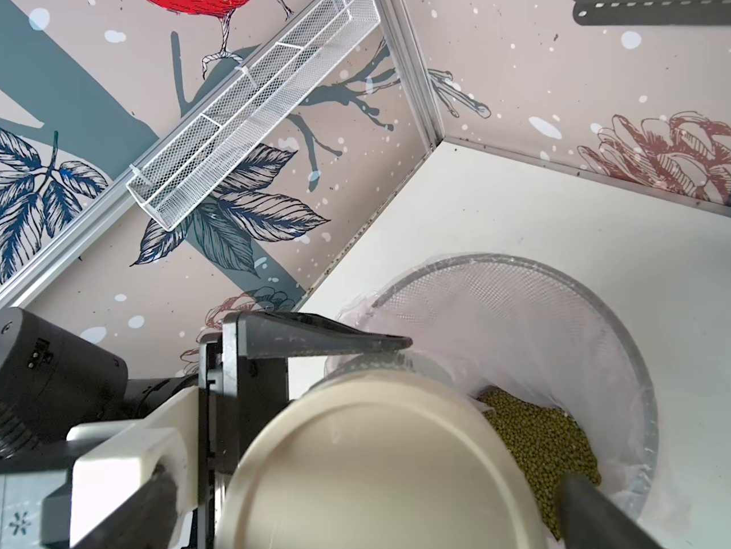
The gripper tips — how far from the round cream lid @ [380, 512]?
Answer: 0.6 cm.
